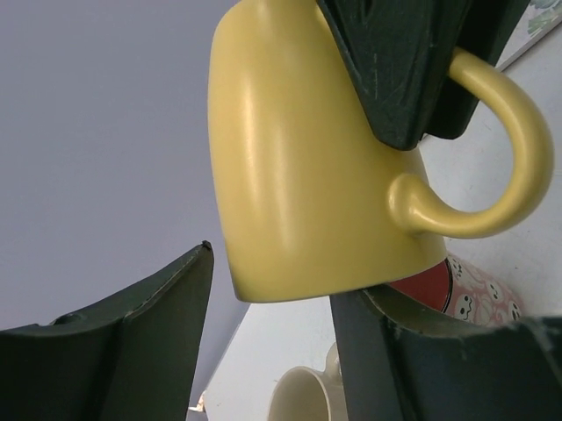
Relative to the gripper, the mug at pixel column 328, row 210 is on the right.
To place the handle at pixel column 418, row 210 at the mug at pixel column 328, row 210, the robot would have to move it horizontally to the left in the image.
